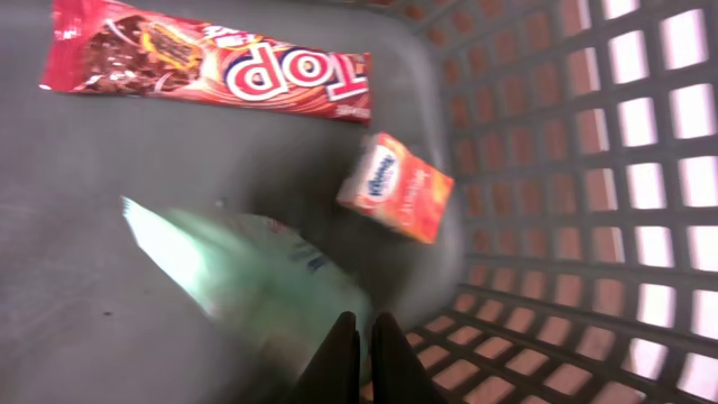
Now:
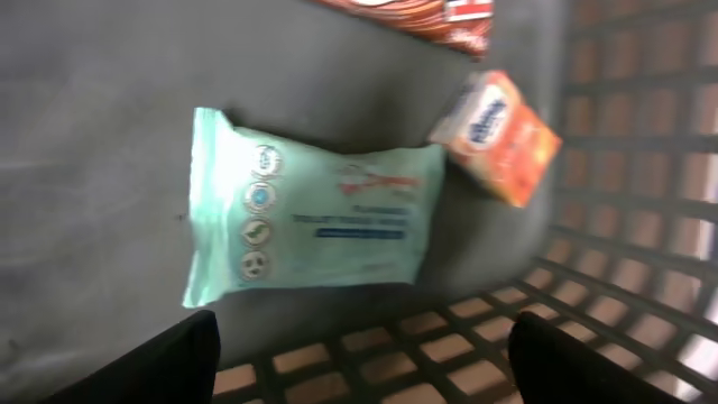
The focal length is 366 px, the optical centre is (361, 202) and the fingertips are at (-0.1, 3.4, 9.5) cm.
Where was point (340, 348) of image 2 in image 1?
out of view
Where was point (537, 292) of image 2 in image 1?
[463, 316]
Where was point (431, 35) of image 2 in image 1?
[320, 113]
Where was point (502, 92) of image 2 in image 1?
[389, 150]
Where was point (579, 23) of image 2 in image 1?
[446, 81]
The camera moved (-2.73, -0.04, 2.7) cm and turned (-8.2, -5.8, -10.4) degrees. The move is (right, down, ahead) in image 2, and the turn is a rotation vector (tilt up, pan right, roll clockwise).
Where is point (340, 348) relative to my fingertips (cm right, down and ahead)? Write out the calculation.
In image 1: out of view, so can't triangulate
Depth by eye ≈ 18.8 cm
Right of the camera = (x - centre x) · depth / focal length = (340 - 361) · 18.8 / 366 = -1.1 cm
Down from the camera = (y - centre y) · depth / focal length = (348 - 202) · 18.8 / 366 = 7.5 cm
Offset = (right, down, depth) - fingertips = (-1.1, 7.5, 18.8) - (-0.1, 3.4, 9.5) = (-1.0, 4.1, 9.3) cm
Is that point where the fingertips would close? no
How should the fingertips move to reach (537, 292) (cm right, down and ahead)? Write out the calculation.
In image 1: (463, 316)
Lens distortion: small
With the camera's turn undone = (463, 316) rotated by (8.2, 5.8, 10.4) degrees = (482, 283)
Disparity in x = 482 - 537 = -55 px
Pixels from centre = 482 - 361 = 121 px
Depth = (focal length · move right - pixels from centre · move ahead) / disparity = (366 · (-2.73) - 121 · 2.7) / (-55) = (-999.18 - 326.7) / (-55) = -1325.88 / (-55) = 24.1 cm
Right of the camera ≈ 11.8 cm
Down from the camera ≈ 6.0 cm
Offset = (right, down, depth) - fingertips = (11.8, 6.0, 24.1) - (-0.1, 3.4, 9.5) = (11.9, 2.6, 14.6) cm
Is that point where the fingertips would close? no
